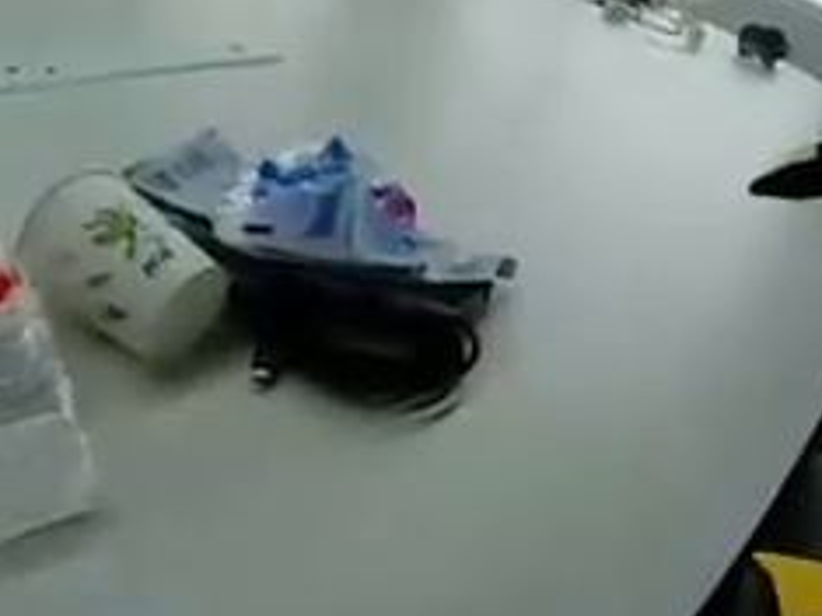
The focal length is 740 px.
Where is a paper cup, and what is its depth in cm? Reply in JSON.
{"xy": [110, 260], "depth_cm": 30.5}
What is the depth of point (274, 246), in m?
0.344
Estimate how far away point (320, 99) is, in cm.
64.9
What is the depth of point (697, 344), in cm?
44.3
